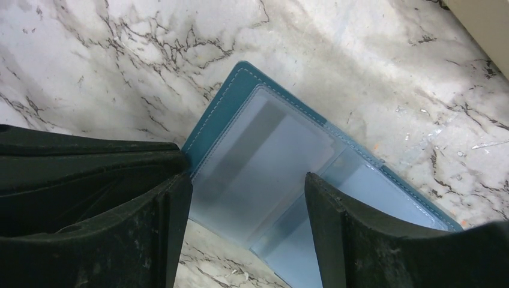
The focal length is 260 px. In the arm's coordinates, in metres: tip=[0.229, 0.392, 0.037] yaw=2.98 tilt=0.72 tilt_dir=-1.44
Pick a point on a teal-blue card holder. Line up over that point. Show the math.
Teal-blue card holder: pixel (264, 162)
Spot straight below the gripper: (249, 176)
Offset right in the image ≈ 0.009 m
Offset up in the image ≈ 0.009 m
Image right, in the arm's axes = (cos(yaw), sin(yaw)) = (cos(2.98), sin(2.98)) = (-0.987, 0.161)
Image up, in the arm's axes = (-sin(yaw), cos(yaw)) = (-0.161, -0.987)
Move = offset right × image right + offset up × image up = 0.009 × (-0.987, 0.161) + 0.009 × (-0.161, -0.987) = (-0.010, -0.007) m
Goal = tip + move = (0.229, 0.392) + (-0.010, -0.007) = (0.219, 0.385) m
Length of the move = √((-0.010)² + (-0.007)²) = 0.012 m
Lined up before the move (within 0.02 m)? 0.012 < 0.02, so yes
